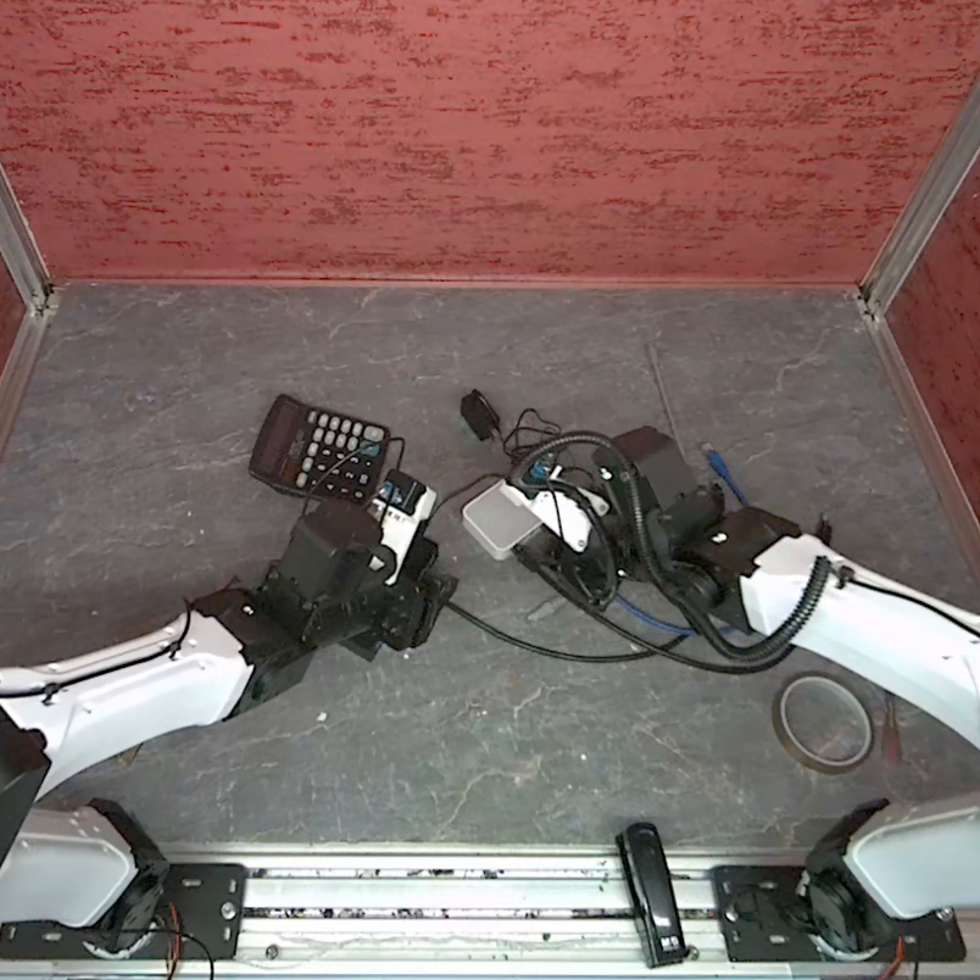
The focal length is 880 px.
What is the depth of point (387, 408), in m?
1.112
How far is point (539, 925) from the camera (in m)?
0.766
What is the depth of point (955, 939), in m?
0.748
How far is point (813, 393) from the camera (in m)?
1.135
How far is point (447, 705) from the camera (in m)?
0.873
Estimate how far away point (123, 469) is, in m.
1.048
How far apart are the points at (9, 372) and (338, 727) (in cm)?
68.8
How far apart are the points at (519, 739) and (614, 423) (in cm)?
40.7
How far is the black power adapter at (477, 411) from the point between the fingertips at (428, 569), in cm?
25.0
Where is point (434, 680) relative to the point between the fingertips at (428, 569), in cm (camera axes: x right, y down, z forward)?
0.6, 11.7, 2.2
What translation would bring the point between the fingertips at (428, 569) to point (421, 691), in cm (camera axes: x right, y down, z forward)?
-0.7, 12.4, 1.0
